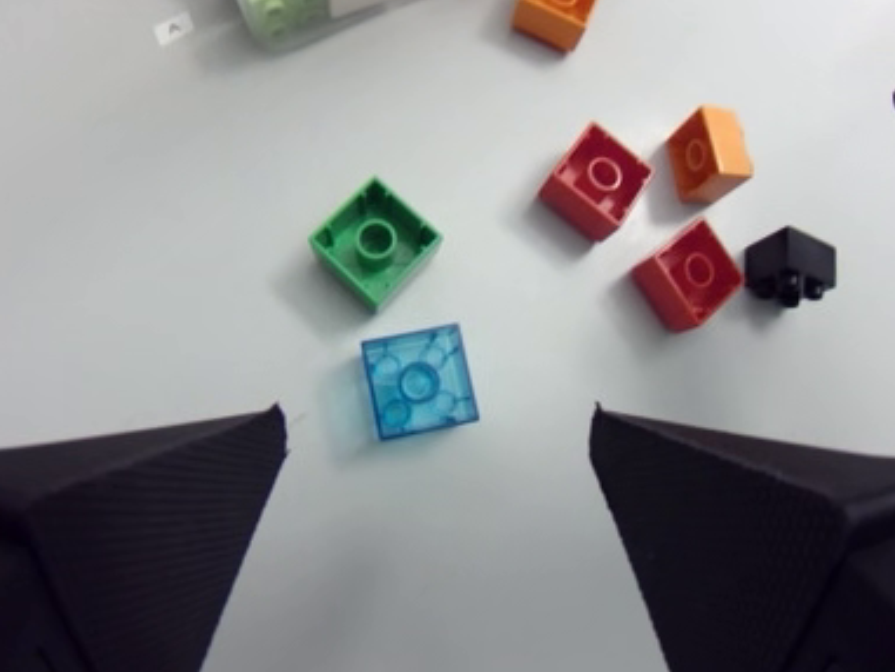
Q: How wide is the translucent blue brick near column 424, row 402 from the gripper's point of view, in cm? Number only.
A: 3.2
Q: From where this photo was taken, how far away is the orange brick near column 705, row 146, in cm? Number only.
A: 19.2
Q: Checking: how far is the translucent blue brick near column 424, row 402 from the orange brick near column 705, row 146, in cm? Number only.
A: 14.9
